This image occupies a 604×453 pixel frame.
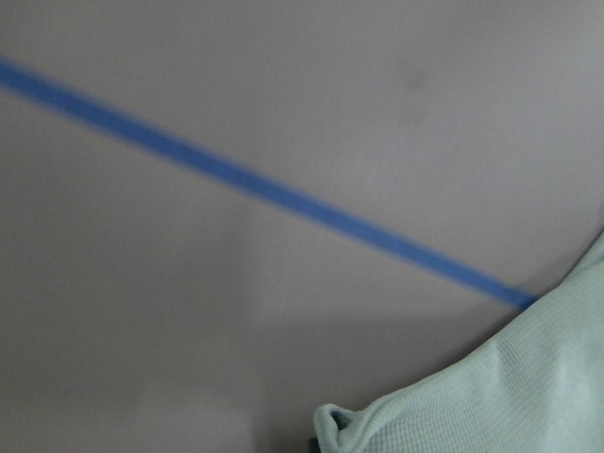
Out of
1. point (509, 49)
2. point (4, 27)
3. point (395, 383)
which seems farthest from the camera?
point (509, 49)

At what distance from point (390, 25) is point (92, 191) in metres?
0.167

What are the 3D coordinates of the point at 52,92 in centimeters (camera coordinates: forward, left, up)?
(17.1, 9.8, 5.3)

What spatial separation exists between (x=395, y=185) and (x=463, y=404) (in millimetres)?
114

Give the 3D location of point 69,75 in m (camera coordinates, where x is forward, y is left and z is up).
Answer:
(0.174, 0.092, 0.061)

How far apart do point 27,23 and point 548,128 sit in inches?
10.81

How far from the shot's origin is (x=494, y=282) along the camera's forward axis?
23.9cm

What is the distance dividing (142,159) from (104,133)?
18 millimetres

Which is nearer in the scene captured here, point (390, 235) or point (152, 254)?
point (152, 254)

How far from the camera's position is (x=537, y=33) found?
0.270 metres

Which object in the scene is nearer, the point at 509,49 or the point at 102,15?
the point at 102,15

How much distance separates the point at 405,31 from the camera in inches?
9.16

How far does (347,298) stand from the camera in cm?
20.7

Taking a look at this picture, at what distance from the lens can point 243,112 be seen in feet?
0.647

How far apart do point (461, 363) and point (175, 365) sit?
13.8cm

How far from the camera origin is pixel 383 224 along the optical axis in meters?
0.218

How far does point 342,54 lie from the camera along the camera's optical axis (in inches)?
8.55

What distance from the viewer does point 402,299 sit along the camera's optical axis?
218 millimetres

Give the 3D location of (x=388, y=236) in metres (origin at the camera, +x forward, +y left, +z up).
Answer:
(0.219, -0.043, -0.004)

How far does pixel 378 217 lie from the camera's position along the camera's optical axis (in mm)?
218

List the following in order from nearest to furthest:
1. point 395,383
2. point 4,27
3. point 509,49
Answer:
point 4,27
point 395,383
point 509,49

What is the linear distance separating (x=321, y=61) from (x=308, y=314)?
0.396 ft
